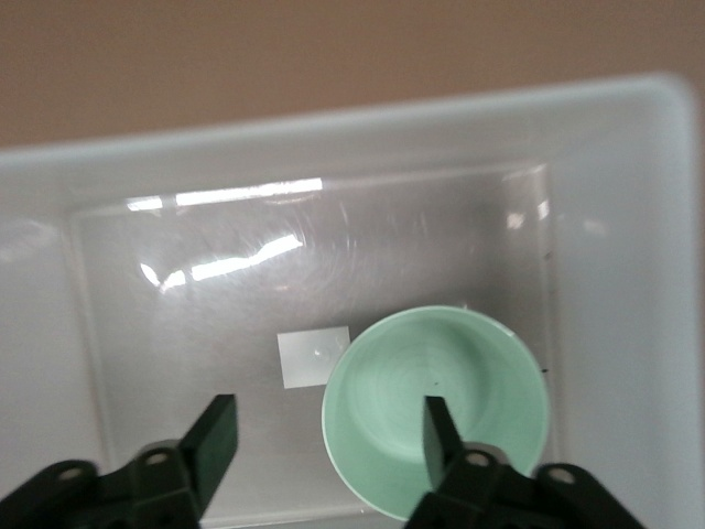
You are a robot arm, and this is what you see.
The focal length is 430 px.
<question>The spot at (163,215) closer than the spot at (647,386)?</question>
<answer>No</answer>
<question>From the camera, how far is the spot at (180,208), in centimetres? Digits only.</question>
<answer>25.8</answer>
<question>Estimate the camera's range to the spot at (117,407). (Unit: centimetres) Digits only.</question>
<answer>26.8</answer>
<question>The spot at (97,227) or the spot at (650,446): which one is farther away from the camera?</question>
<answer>spot at (97,227)</answer>
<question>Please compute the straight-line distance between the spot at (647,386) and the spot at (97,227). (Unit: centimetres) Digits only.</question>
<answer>31.4</answer>
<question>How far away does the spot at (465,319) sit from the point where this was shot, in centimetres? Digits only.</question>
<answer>22.6</answer>
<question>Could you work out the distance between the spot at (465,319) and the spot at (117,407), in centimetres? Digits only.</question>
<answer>22.2</answer>
